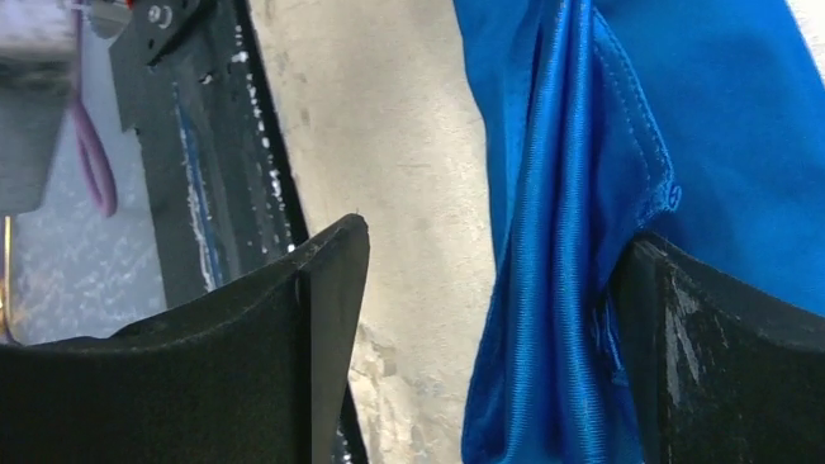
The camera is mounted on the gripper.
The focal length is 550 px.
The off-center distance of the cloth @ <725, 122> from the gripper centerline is 6 centimetres right.
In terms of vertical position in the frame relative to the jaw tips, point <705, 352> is further down.
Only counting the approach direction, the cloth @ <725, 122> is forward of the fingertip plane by 2 centimetres.
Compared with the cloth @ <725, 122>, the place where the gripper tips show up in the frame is lower.
